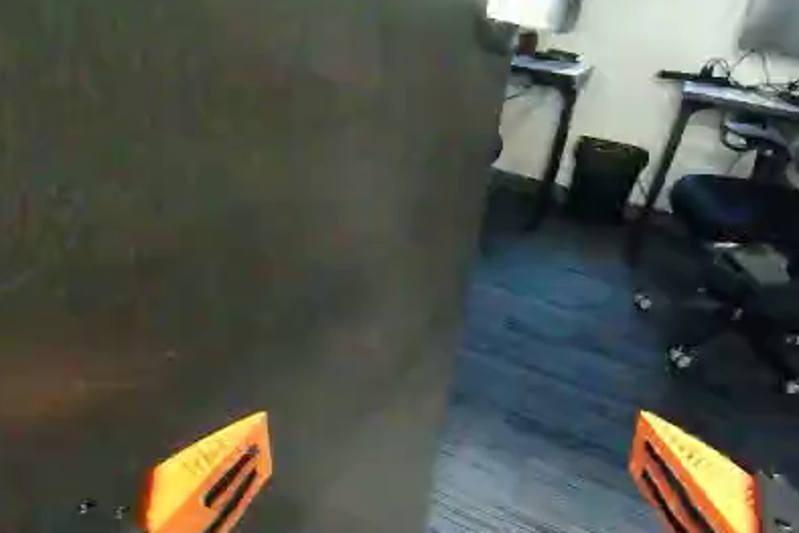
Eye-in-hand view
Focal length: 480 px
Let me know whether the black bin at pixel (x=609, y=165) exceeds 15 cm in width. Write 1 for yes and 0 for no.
1
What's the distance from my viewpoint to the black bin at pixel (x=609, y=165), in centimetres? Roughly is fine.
250 cm
